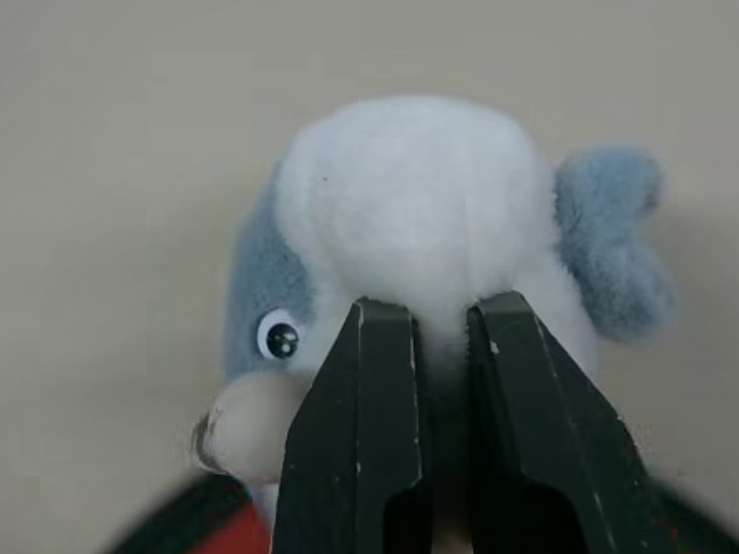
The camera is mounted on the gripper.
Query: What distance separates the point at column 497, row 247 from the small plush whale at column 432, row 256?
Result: The vector from the point at column 497, row 247 to the small plush whale at column 432, row 256 has a length of 1.0 centimetres.
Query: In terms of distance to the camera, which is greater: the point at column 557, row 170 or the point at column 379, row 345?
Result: Of the two, the point at column 557, row 170 and the point at column 379, row 345, the farther is the point at column 557, row 170.
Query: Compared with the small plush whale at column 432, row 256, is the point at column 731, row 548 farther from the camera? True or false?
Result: true
